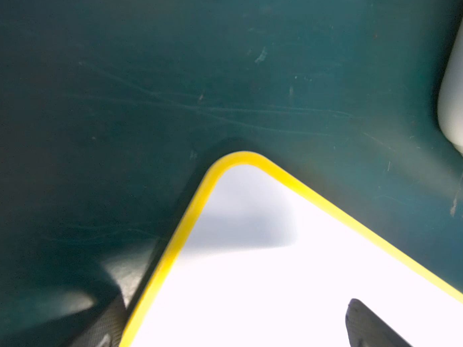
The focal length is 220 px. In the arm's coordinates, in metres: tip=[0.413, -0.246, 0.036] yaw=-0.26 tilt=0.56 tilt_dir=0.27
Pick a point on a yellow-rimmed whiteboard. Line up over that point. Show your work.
Yellow-rimmed whiteboard: pixel (268, 261)
Going straight down, the gripper lands at: (219, 278)
Gap right in the picture: about 0.029 m
Gap up in the picture: about 0.001 m
Picture right, in the arm's axes = (cos(yaw), sin(yaw)) = (cos(-0.26), sin(-0.26)) = (0.966, -0.257)
Picture up, in the arm's axes = (-sin(yaw), cos(yaw)) = (0.257, 0.966)
Move = gap right * picture right + gap up * picture up = 0.029 * (0.966, -0.257) + 0.001 * (0.257, 0.966) = (0.028, -0.006) m
Goal = tip + move = (0.413, -0.246) + (0.028, -0.006) = (0.441, -0.252) m
Distance to move = sqrt(0.028^2 + (-0.006)^2) = 0.029 m
Lined up to begin with (within 0.02 m)? 0.029 >= 0.02, so no
